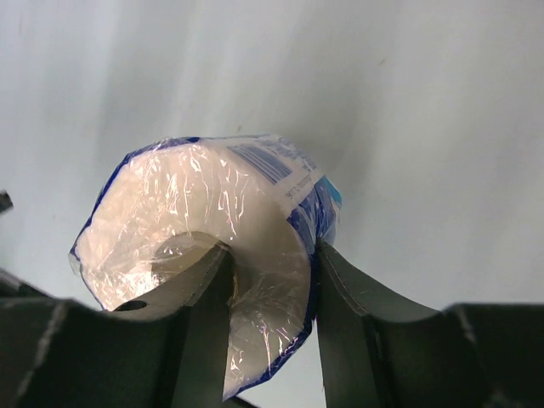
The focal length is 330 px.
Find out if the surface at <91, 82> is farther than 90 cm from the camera No.
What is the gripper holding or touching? A roll wrapped in clear and blue plastic
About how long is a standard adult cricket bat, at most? About 96 cm (38 inches)
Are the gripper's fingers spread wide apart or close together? Close together, nearly closed
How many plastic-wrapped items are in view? One
